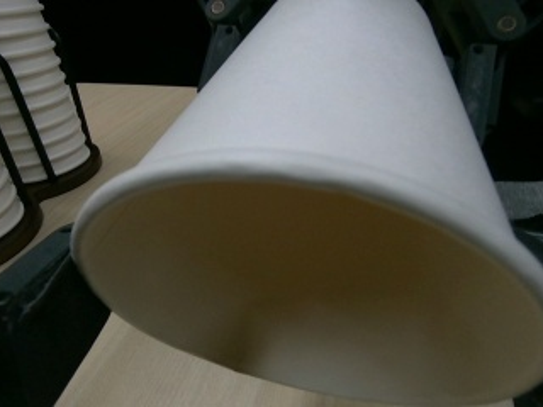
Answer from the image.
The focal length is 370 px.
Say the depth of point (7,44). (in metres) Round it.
The camera is 0.26 m from point (7,44).
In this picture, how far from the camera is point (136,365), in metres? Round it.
0.19 m from the camera.
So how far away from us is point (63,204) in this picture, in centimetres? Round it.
It's roughly 31 cm from the lens.
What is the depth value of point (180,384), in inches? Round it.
It's 7 in away.
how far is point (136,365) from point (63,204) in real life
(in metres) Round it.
I get 0.18 m.
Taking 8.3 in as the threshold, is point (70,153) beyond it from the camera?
Yes
